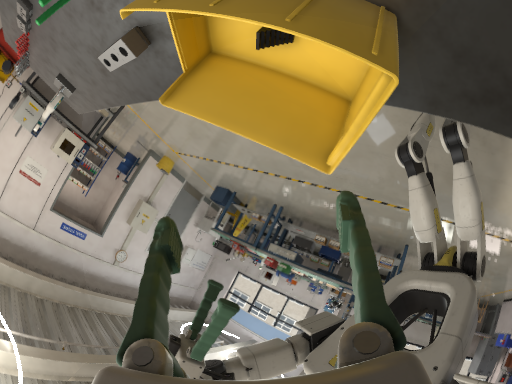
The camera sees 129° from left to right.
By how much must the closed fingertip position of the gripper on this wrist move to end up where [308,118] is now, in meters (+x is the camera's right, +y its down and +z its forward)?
(0.064, -0.114, 0.088)

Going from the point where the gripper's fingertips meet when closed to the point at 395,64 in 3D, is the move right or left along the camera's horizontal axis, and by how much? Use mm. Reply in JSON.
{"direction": "right", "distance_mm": 87}

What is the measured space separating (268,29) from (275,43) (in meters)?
0.024

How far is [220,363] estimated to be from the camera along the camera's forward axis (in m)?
0.544

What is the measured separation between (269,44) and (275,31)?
19mm

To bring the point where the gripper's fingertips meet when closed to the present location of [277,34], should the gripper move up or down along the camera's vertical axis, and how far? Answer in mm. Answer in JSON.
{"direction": "up", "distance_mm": 202}

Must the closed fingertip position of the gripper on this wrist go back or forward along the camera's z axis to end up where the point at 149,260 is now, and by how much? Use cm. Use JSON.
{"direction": "back", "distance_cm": 5.1}

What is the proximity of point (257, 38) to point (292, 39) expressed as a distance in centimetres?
4.7

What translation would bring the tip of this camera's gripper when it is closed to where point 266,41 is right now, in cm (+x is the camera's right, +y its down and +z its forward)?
(1.2, -19.4, 4.4)

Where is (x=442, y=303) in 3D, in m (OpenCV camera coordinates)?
(0.564, 0.337, 0.465)

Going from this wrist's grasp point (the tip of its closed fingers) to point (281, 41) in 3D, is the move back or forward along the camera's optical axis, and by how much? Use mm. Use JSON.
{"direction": "forward", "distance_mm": 50}

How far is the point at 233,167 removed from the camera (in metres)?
3.216

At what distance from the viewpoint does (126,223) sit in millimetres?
4320

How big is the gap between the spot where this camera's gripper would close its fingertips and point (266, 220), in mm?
3597

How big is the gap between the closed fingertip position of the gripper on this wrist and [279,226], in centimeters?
408.7

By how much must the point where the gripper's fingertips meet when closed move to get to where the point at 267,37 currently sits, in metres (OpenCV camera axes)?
(0.013, -0.196, 0.038)

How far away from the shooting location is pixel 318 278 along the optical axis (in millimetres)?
3199

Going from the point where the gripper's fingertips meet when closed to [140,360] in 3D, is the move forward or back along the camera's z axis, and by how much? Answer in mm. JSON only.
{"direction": "back", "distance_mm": 118}

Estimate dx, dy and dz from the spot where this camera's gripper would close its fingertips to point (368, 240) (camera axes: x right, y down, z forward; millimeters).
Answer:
(60, 2, -65)

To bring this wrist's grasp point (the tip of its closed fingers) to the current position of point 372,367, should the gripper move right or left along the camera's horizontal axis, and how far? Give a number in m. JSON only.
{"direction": "right", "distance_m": 0.029}
